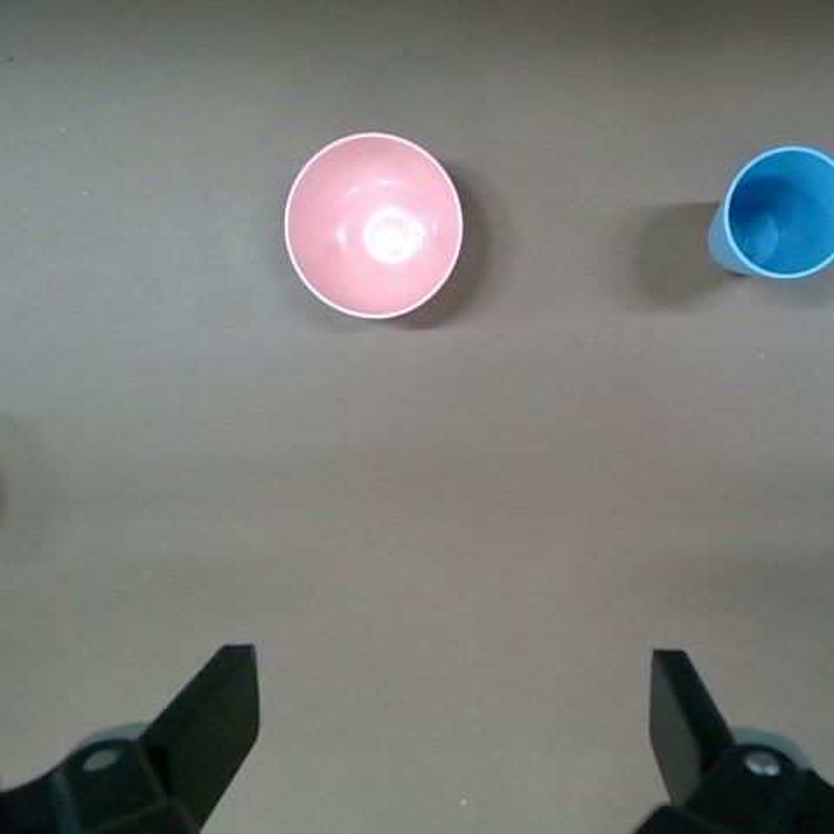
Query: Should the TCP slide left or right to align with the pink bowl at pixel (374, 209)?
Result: Left.
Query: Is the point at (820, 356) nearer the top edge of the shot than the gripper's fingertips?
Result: Yes.
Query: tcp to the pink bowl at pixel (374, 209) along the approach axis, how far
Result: About 39.8cm.
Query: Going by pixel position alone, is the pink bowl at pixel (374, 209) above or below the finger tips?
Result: Above.
